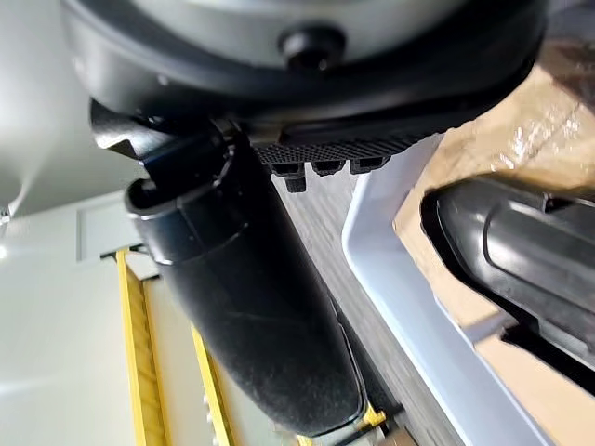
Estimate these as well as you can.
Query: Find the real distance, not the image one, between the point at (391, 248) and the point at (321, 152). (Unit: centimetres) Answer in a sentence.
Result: The straight-line distance between the point at (391, 248) and the point at (321, 152) is 42.6 centimetres.
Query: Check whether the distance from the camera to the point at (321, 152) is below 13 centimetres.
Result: Yes
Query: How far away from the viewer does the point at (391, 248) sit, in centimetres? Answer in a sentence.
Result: From where the picture was taken, the point at (391, 248) is about 47.1 centimetres away.
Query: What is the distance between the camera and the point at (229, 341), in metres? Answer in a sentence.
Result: The distance from the camera to the point at (229, 341) is 0.065 metres.
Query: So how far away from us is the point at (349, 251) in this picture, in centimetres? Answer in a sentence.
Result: The camera is separated from the point at (349, 251) by 47.4 centimetres.
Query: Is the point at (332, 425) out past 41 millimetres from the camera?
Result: Yes
